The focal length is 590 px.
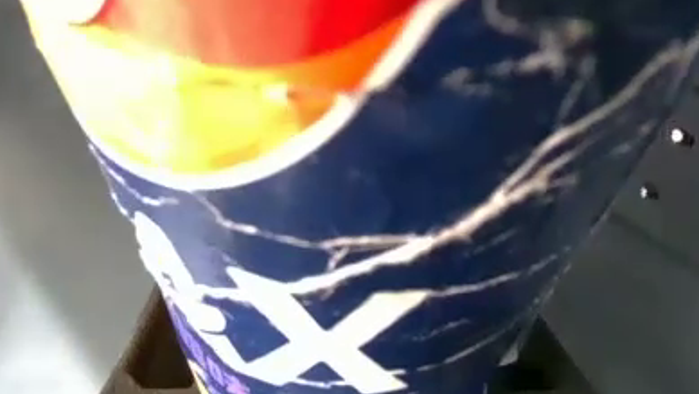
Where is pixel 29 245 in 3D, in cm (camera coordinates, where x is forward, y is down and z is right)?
(21.0, 1.8, -12.2)

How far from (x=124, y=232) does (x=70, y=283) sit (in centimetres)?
2.6

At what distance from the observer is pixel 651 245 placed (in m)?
0.196

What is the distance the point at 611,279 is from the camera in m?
0.191

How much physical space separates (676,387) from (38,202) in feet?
0.742

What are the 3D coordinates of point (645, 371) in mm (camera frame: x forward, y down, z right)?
(174, 50, 84)

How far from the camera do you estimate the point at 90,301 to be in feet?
0.642

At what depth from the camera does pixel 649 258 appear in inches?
7.60

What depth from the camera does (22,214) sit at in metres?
0.219

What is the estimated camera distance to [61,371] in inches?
7.14

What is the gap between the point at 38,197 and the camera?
0.224 meters

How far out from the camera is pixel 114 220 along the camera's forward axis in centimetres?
21.5

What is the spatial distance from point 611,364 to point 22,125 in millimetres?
245

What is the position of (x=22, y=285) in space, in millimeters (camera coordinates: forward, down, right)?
(201, 32, -119)

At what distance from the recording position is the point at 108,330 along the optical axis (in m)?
0.189
